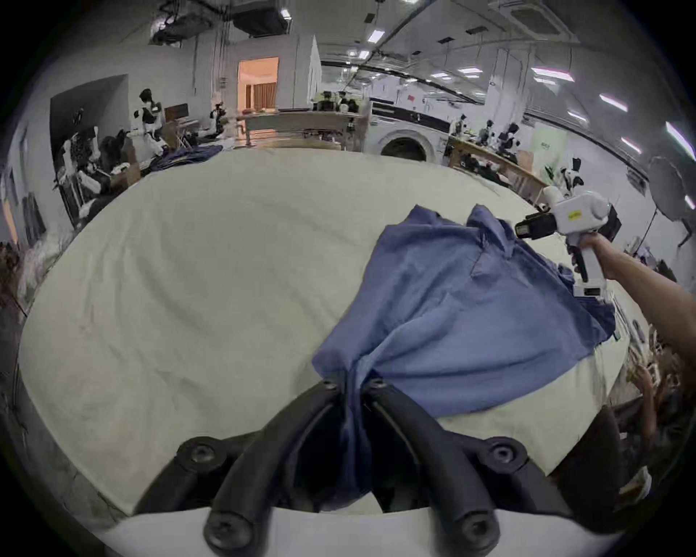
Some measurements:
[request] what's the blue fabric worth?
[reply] Can't tell from a photo.
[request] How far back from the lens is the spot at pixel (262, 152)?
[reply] 70.3 cm.
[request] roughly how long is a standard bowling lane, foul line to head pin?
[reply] 60 feet, about 18.3 m.
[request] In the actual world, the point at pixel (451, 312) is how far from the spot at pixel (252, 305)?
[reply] 20.8 cm.
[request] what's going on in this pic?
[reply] A gripper is holding part of a blue garment on a pale covered table while someone's hand holds a white device on the right, in a large room with equipment.
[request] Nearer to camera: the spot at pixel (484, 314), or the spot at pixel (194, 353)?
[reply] The spot at pixel (194, 353).
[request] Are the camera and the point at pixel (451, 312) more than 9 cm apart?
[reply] Yep.
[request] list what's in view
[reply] A blue garment, a pale covered table, black gripper fingers, a white handheld device, a person's arm, a front-loading machine with a round door, and ceiling lights.
